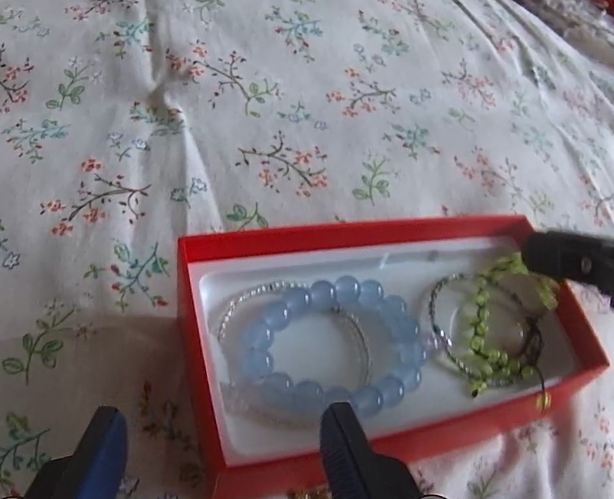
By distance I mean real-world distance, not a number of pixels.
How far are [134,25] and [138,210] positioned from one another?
0.165m

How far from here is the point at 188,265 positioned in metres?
0.184

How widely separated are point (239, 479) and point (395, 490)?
7.8 cm

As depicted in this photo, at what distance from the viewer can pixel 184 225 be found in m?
0.243

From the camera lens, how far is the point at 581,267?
167 millimetres

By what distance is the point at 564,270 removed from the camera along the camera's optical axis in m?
0.177

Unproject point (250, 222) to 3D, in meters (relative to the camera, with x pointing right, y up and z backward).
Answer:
(-0.030, 0.015, -0.256)

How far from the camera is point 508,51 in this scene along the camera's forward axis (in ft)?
1.392

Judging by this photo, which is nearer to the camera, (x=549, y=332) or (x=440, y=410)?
(x=440, y=410)

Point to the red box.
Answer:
[282,477]

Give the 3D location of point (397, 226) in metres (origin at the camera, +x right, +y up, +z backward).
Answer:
(0.041, 0.010, -0.212)

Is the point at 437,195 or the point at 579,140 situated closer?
the point at 437,195

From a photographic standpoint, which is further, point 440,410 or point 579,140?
point 579,140

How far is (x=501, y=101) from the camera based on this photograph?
0.396 m

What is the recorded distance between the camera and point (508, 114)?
38.9 cm

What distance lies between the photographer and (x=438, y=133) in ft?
1.126

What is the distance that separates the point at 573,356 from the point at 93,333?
8.85 inches

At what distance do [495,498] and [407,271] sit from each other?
11.8 centimetres

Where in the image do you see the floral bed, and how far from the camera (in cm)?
(164,108), 29.5 cm
